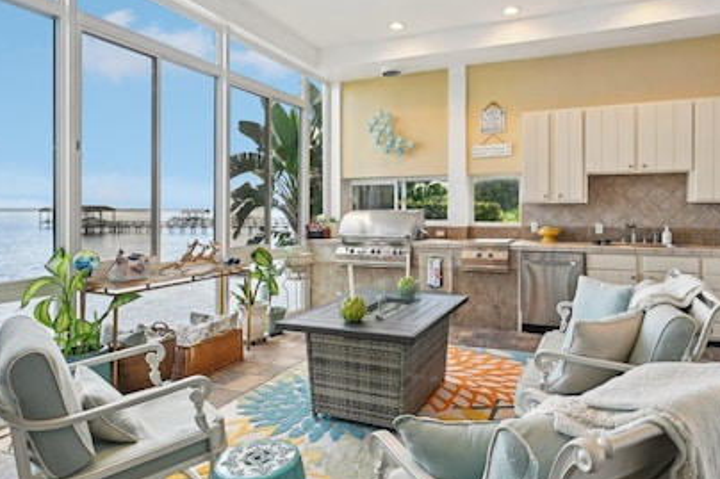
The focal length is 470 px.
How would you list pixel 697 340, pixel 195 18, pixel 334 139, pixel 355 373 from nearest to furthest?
pixel 697 340 < pixel 355 373 < pixel 195 18 < pixel 334 139

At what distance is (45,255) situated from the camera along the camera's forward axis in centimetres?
320

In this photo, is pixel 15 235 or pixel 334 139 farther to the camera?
pixel 334 139

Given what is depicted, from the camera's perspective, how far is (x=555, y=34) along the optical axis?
14.8 feet

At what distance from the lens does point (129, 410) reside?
2.12 m

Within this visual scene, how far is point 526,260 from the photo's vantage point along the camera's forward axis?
478 cm

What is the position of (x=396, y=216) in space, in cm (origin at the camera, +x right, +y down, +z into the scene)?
(45, -29, 550)

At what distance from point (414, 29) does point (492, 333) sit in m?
3.40

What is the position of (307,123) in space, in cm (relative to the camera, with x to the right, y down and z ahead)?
(-66, -152, 605)

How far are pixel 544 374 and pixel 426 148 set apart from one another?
406 cm

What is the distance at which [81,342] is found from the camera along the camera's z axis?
295cm

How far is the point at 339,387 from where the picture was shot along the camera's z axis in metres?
2.84

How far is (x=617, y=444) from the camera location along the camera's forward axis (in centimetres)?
77

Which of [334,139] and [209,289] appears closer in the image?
[209,289]

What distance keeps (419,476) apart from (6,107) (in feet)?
10.7

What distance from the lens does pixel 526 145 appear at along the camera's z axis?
5046 mm

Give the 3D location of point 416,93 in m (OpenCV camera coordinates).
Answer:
(0.74, -1.89, 5.86)

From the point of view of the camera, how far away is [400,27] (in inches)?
196

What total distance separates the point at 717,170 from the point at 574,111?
1.44m

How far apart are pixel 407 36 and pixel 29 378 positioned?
16.0ft

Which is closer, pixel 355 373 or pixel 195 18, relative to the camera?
pixel 355 373

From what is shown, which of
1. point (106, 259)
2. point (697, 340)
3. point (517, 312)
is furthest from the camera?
point (517, 312)

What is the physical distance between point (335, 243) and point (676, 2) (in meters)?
4.31
